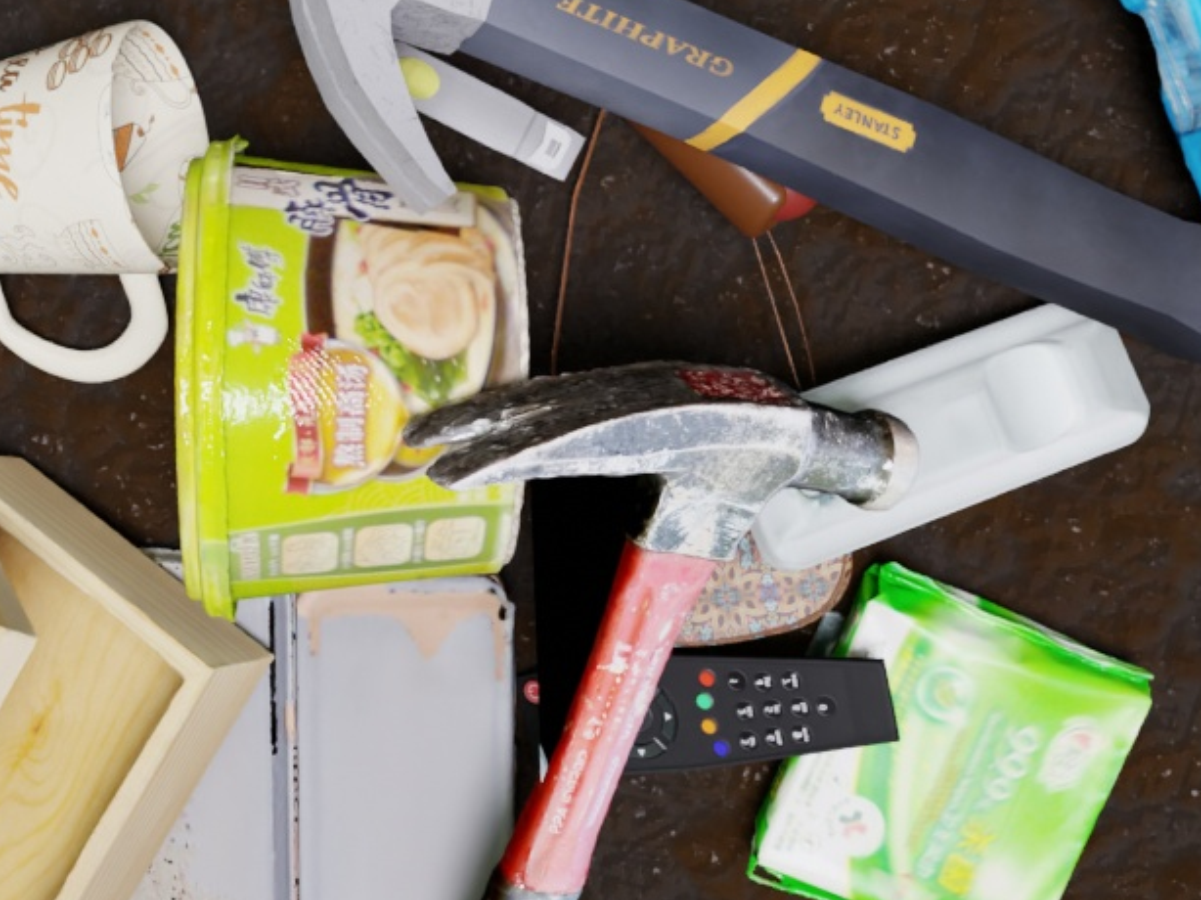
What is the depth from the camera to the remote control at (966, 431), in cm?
54.7
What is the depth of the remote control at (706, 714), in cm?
57.8
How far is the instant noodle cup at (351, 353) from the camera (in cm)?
54.6
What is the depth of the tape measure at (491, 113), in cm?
56.6
